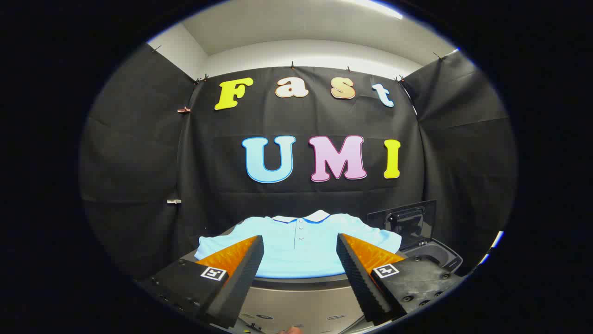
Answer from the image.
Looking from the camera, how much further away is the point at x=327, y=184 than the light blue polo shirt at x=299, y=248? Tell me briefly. 664 mm, approximately.
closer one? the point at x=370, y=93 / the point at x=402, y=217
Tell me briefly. I'd say the point at x=402, y=217.
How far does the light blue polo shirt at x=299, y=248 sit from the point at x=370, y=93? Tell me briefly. I'd say 1275 mm.
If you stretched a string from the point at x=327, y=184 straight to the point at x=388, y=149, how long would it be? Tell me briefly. Looks like 541 mm.
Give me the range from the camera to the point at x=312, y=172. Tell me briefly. Looks like 910 mm.
